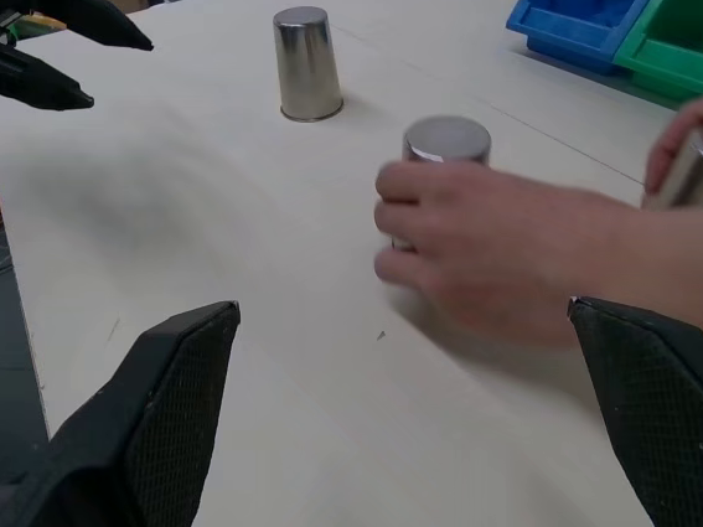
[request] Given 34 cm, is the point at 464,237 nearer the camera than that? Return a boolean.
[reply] true
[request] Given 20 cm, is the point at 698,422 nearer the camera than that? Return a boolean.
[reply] true
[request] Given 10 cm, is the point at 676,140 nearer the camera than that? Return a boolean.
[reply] false
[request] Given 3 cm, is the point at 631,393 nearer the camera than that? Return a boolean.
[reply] false
